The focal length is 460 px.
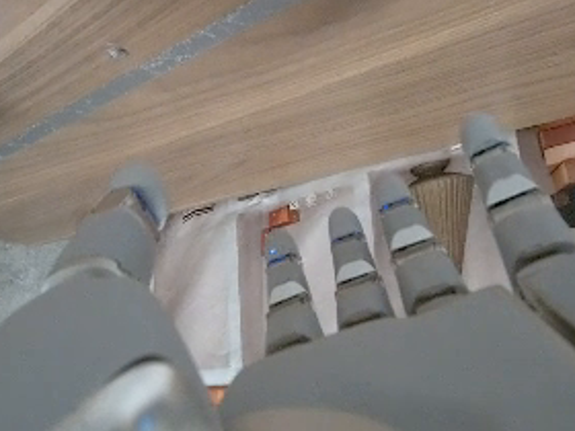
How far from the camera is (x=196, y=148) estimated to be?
0.47m

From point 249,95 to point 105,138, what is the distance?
16.6 cm

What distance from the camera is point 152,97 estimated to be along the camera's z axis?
37.8 cm

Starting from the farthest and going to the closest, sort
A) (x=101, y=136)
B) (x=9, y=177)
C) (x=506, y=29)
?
(x=9, y=177) → (x=101, y=136) → (x=506, y=29)

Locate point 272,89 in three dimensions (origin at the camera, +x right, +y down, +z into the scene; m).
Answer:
(-0.014, -0.095, 0.370)

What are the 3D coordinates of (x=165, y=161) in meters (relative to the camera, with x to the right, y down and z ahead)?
(-0.137, -0.056, 0.499)

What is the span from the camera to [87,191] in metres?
0.58

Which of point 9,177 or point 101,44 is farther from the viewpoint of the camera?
point 9,177

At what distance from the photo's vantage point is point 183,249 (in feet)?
2.21

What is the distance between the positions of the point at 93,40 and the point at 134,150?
0.576 ft

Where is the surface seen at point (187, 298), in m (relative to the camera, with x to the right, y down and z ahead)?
(-0.144, 0.108, 0.646)

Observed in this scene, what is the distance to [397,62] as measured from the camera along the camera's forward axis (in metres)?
0.34

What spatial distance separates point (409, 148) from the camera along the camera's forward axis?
0.48m

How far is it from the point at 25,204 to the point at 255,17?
49.2 centimetres

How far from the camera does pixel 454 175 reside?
1.516 feet

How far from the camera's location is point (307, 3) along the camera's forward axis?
0.28 metres

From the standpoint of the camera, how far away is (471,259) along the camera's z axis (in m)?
0.43

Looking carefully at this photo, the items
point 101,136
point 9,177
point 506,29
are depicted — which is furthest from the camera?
point 9,177

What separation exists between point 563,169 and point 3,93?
0.48 meters

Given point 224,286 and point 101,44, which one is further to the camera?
point 224,286

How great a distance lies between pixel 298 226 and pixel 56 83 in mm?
303

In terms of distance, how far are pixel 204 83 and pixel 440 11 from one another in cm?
17.8
